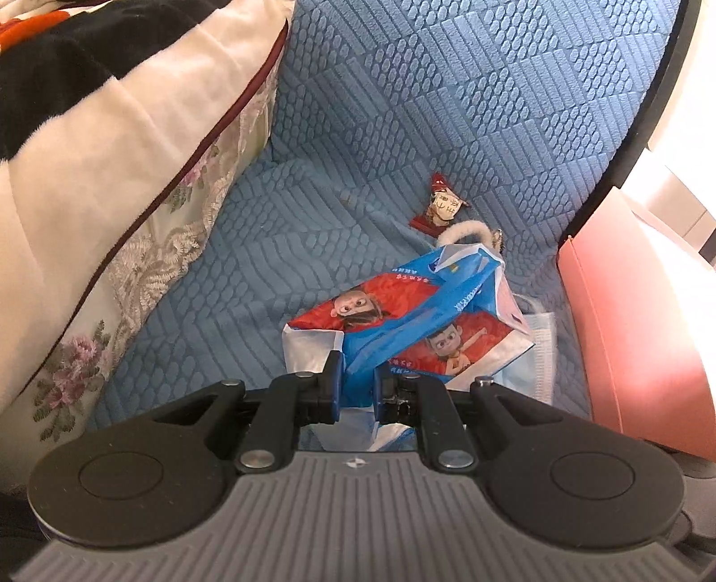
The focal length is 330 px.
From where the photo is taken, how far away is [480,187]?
0.329m

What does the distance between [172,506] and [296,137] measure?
1.113 ft

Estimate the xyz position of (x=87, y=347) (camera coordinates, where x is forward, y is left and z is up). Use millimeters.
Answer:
(134, 146, -35)

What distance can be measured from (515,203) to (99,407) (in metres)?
0.409

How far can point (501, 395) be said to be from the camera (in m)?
0.086

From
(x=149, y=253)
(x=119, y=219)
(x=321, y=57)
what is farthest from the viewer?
(x=321, y=57)

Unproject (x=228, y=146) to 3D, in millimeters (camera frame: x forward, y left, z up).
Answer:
(238, 105, 108)

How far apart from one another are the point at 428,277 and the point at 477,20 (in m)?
0.249

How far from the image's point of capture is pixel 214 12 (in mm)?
173

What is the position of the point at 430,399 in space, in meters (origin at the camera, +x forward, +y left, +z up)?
(0.087, -0.020, -0.032)

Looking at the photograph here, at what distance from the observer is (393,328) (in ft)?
0.472

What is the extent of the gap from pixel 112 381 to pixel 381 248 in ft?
0.762

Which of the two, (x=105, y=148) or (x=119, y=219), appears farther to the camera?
(x=119, y=219)

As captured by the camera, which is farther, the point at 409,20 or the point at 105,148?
the point at 409,20

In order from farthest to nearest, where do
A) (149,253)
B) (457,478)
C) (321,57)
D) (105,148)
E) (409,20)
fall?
(321,57) > (409,20) > (149,253) > (105,148) > (457,478)

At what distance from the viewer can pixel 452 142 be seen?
30.7 cm

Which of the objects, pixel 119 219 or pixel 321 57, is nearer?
pixel 119 219

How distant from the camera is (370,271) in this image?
0.880 ft

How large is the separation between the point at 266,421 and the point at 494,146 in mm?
325

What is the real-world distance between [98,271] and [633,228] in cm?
41.6

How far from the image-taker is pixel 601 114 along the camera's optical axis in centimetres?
24.0

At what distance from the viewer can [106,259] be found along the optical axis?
13.9 cm

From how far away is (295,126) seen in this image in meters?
0.313
